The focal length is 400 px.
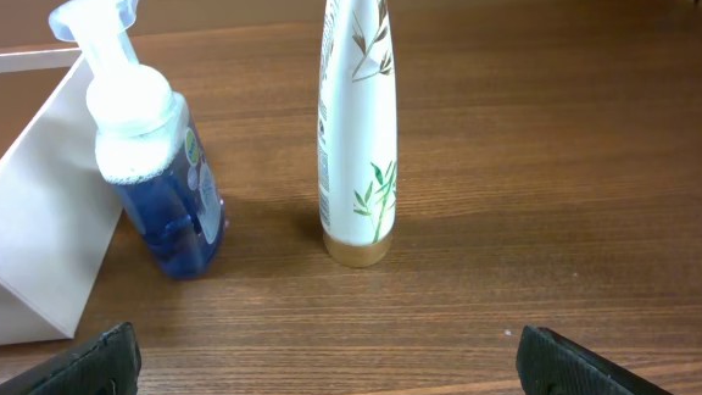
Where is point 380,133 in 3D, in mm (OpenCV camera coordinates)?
(15, -32, 199)

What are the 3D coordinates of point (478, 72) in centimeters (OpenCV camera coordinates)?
(14.3, -14.1, 44.8)

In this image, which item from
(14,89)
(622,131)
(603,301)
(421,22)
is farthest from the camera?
(421,22)

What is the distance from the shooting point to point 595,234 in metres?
0.28

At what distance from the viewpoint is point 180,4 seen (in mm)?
524

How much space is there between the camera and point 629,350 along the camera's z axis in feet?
0.75

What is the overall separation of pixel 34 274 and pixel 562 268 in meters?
0.32

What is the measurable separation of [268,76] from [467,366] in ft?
1.21

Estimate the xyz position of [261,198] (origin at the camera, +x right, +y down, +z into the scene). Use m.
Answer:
(-0.073, 0.000, 0.319)

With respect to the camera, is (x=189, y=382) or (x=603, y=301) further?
(x=603, y=301)

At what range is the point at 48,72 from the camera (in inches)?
11.64

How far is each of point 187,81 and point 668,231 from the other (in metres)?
0.48

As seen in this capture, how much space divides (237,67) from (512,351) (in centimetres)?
41.6

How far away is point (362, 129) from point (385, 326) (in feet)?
0.40

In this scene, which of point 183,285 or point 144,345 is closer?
point 144,345

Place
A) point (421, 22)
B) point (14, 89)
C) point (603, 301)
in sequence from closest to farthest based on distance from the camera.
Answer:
point (603, 301) → point (14, 89) → point (421, 22)

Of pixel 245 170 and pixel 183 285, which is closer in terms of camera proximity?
pixel 183 285

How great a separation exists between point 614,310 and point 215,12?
1.835 feet

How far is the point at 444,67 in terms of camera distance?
18.00 inches

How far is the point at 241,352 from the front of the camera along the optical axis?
231 millimetres

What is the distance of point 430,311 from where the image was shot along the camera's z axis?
246 millimetres

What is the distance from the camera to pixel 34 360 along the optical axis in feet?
0.75

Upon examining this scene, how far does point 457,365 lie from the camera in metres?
0.22
